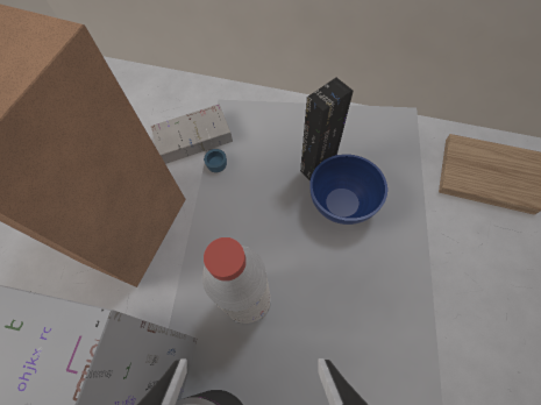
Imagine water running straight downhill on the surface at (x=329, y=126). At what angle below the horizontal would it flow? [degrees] 90
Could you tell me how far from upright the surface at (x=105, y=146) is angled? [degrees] 0
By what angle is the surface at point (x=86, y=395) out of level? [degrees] 89
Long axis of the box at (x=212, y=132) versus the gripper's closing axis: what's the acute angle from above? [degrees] 19
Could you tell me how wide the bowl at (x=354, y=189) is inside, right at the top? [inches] 3
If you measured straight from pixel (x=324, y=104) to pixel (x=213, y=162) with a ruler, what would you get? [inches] 8
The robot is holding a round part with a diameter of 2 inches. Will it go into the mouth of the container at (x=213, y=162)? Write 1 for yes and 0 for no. 0
